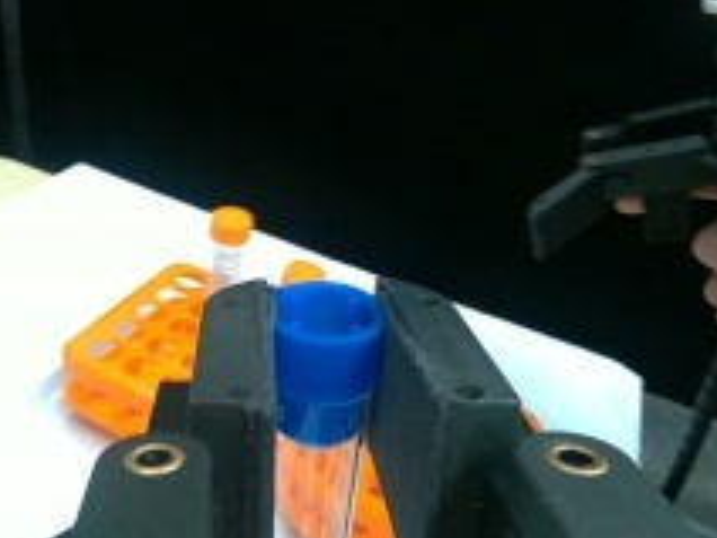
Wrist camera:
farther from viewpoint the blue cap at (326, 343) vs the point at (519, 299) - The point at (519, 299).
the point at (69, 103)/the point at (241, 309) closer to camera - The point at (241, 309).
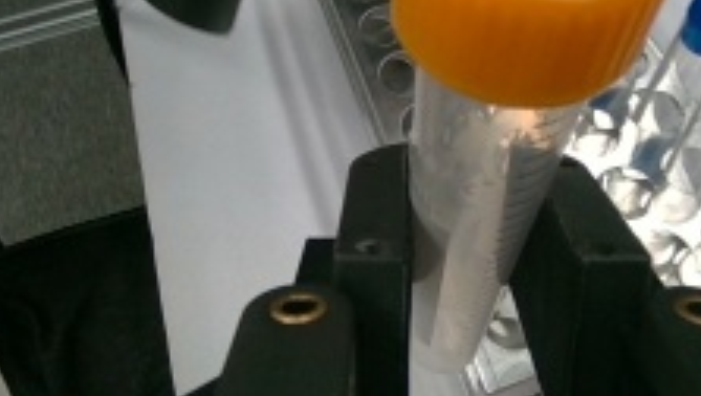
farther from viewpoint the point at (105, 45) vs the point at (196, 218) - The point at (105, 45).
the point at (165, 152)/the point at (353, 42) closer to camera - The point at (353, 42).
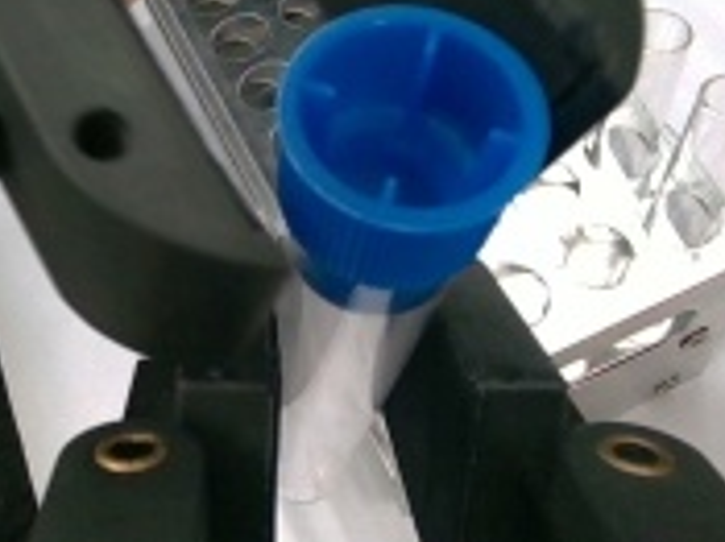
farther from viewpoint the point at (673, 341) vs the point at (507, 531) - The point at (673, 341).
the point at (664, 6)/the point at (229, 428) closer to camera - The point at (229, 428).
